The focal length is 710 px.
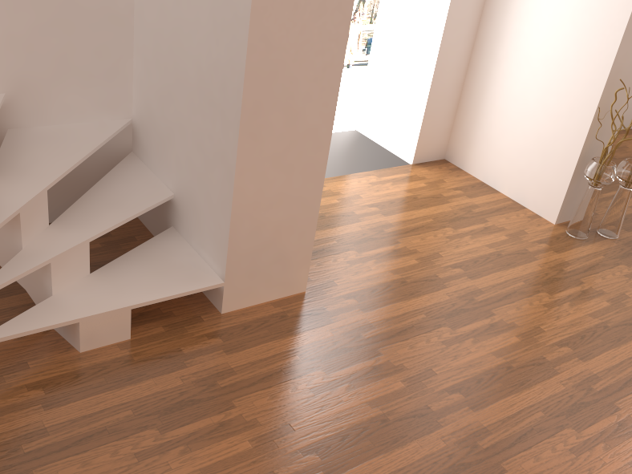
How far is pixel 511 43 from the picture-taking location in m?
4.95

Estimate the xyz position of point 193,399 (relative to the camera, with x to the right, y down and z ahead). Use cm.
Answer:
(-50, 67, 293)

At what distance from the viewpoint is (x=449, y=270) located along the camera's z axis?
4149 millimetres

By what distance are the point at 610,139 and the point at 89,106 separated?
314 cm

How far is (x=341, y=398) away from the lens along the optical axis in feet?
10.1

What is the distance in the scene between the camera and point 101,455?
262 cm

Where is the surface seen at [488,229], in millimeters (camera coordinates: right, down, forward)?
(1137, -47, 4684)

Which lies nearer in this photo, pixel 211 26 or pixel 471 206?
pixel 211 26

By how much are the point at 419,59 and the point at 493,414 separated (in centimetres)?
295

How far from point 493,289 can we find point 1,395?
258 cm

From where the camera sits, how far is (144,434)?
2.73 meters

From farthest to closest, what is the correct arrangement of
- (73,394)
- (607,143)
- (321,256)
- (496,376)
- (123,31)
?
(607,143) > (321,256) > (123,31) > (496,376) > (73,394)

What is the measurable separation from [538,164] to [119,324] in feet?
10.3

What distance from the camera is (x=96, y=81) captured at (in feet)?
12.2

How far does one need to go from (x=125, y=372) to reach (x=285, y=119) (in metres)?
1.28

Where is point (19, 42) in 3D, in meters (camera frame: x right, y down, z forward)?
(-1.41, -0.92, 3.42)

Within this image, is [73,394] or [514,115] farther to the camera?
[514,115]

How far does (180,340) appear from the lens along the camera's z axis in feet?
10.7

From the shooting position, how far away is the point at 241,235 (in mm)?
3294

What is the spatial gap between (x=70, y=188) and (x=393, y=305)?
187 cm

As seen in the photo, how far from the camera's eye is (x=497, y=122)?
5160mm

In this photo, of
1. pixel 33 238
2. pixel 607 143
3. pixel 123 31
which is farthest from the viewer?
pixel 607 143

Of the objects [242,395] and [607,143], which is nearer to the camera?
[242,395]
